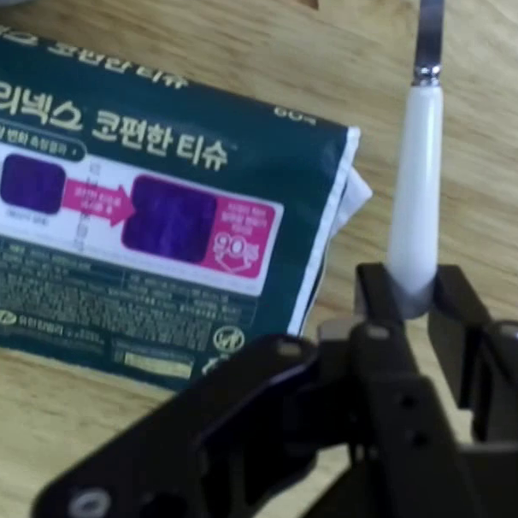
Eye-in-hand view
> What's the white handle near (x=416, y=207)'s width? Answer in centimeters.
1.1
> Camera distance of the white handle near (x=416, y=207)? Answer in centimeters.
15.8
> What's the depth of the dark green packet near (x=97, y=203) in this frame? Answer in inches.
8.0
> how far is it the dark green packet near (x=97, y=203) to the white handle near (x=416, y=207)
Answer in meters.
0.105
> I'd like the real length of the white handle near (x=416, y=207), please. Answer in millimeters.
59
